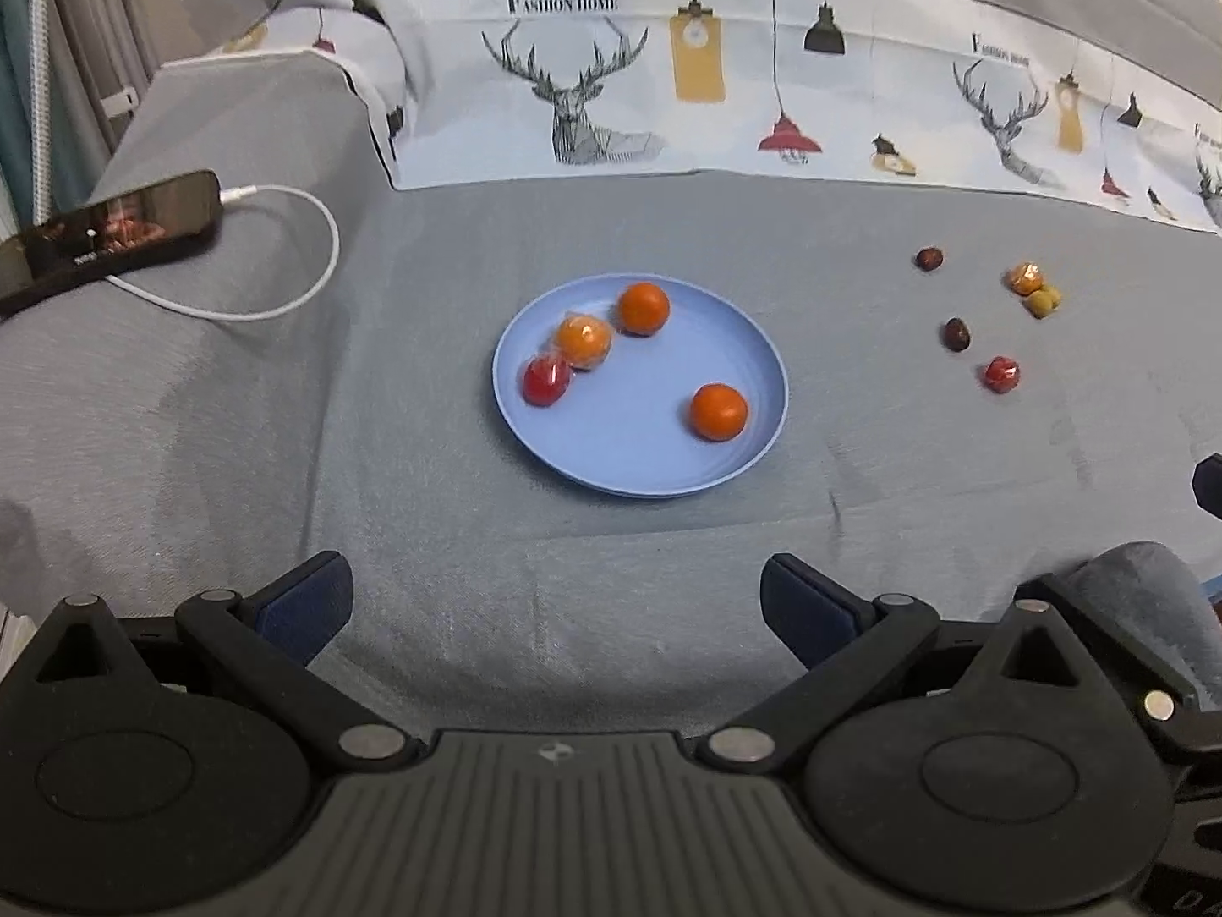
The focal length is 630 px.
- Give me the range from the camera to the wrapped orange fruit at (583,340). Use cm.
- 43.0cm
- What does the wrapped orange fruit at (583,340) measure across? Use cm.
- 3.9cm
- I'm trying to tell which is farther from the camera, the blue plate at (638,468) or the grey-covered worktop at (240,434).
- the blue plate
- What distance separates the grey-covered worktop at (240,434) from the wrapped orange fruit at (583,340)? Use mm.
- 233mm
